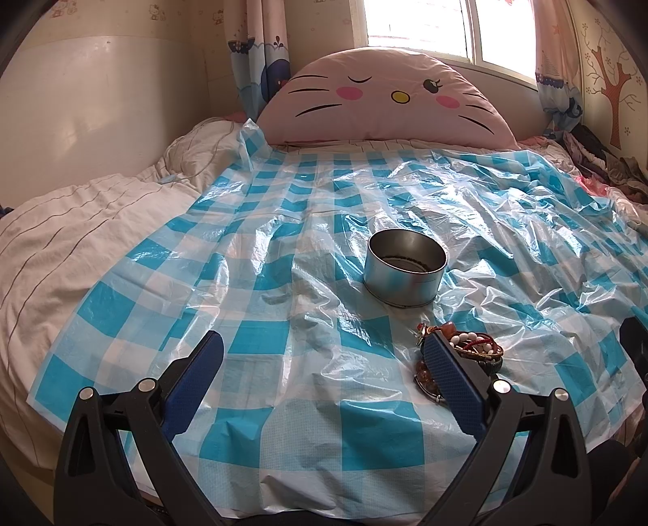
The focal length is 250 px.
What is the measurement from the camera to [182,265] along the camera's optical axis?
0.31 m

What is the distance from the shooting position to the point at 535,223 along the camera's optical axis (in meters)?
0.34

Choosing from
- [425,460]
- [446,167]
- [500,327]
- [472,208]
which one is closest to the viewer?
[425,460]

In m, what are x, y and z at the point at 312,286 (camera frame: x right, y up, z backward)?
(-0.011, -0.027, -0.296)

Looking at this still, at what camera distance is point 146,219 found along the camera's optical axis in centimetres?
33.2

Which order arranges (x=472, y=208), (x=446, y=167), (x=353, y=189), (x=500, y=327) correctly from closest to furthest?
(x=500, y=327) < (x=472, y=208) < (x=353, y=189) < (x=446, y=167)

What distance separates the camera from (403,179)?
0.61 m

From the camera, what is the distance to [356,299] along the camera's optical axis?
11.16 inches

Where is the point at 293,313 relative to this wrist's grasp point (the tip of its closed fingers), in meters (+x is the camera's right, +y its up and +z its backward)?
(-0.031, -0.020, -0.141)

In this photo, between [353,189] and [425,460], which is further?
[353,189]

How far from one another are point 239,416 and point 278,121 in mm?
949

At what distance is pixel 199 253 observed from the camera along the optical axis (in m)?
0.34

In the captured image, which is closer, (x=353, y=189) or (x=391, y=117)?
(x=353, y=189)

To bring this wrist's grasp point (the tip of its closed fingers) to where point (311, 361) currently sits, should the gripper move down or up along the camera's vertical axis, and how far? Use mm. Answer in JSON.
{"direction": "down", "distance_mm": 46}

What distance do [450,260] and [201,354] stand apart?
34.6 centimetres

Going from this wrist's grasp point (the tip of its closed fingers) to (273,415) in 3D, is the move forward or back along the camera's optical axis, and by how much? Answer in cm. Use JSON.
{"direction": "forward", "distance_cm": 2.4}

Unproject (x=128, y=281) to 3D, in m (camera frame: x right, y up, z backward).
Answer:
(-0.233, -0.021, -0.234)

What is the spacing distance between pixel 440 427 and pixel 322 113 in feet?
3.18

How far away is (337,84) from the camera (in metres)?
0.78

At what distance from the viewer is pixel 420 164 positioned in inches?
26.36

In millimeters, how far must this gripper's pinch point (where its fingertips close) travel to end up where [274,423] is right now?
87

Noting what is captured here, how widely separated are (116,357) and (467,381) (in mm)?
267

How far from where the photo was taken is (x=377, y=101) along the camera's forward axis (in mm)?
787

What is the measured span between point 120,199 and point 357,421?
494 mm

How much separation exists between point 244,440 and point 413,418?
0.12m

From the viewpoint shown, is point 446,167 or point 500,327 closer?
point 500,327

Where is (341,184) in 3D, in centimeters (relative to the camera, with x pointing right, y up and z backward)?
(4.8, 19.4, -58.8)
